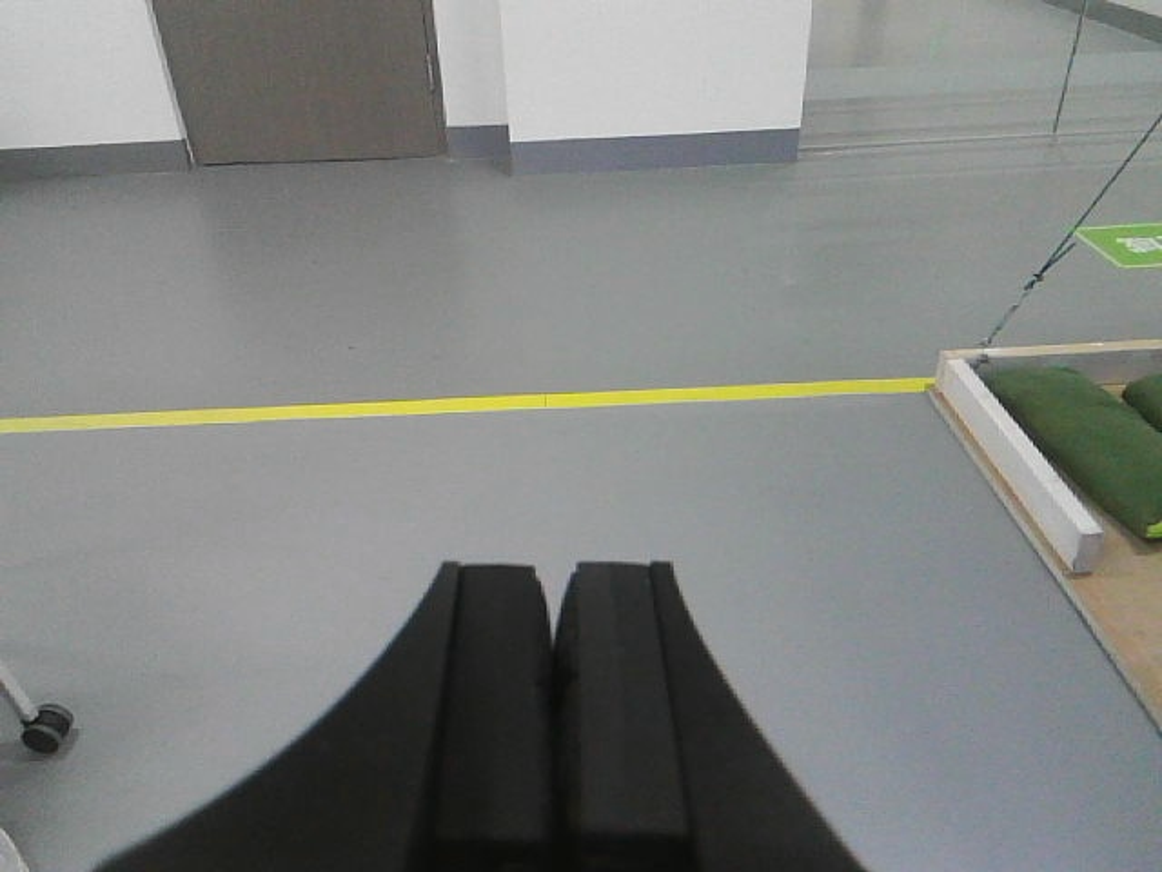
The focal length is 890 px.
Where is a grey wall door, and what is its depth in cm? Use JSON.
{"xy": [300, 73], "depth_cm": 310.3}
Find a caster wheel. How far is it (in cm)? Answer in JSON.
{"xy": [46, 727], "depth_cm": 114.2}
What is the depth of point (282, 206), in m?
2.883
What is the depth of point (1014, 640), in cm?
123.7
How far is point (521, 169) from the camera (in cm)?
301.5
